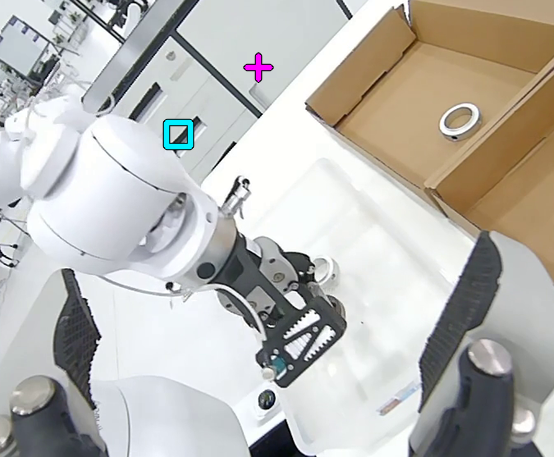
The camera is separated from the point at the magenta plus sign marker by one hundred seven centimetres.
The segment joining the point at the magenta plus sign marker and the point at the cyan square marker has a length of twenty-eight centimetres.
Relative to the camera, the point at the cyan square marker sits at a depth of one hundred nine centimetres.
